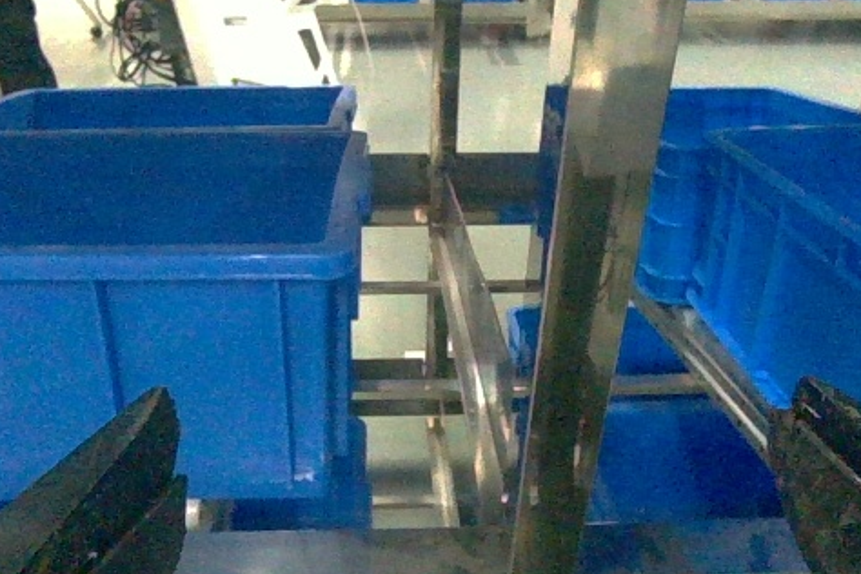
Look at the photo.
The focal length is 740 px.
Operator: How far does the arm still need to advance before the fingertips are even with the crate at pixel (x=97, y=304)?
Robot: Around 0.249 m.
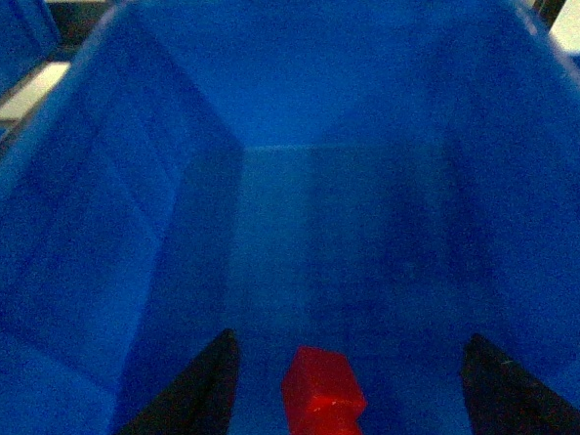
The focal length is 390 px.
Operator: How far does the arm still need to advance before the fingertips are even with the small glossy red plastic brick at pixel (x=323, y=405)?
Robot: Around 0.065 m.
